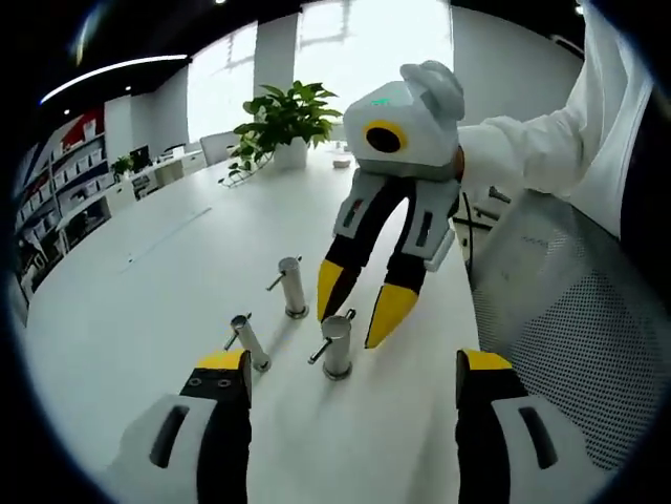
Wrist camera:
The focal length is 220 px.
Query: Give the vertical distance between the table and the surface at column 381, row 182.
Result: roughly 0.138m
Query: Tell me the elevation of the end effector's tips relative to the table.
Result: roughly 0.069m
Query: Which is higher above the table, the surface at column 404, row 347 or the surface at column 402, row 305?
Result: the surface at column 402, row 305
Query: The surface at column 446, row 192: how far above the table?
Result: roughly 0.142m
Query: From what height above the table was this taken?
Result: roughly 0.183m
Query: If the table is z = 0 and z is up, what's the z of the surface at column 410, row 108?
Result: roughly 0.195m
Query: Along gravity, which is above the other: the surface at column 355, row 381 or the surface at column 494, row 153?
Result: the surface at column 494, row 153
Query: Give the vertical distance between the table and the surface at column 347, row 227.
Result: roughly 0.104m
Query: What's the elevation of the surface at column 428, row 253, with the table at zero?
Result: roughly 0.109m
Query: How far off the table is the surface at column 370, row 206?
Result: roughly 0.121m
